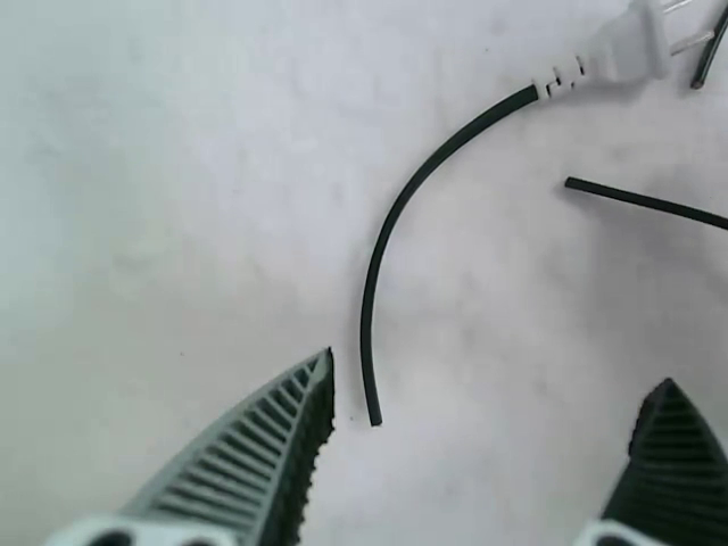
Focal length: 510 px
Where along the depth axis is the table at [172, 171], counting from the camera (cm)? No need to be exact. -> 17 centimeters
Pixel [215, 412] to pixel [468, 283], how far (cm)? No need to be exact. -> 9 centimeters
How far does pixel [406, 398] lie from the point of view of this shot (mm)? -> 160 millimeters
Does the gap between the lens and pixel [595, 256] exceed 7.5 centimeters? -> yes
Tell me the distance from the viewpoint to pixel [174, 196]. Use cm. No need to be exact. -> 17 centimeters
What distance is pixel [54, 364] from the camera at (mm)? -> 175 millimeters
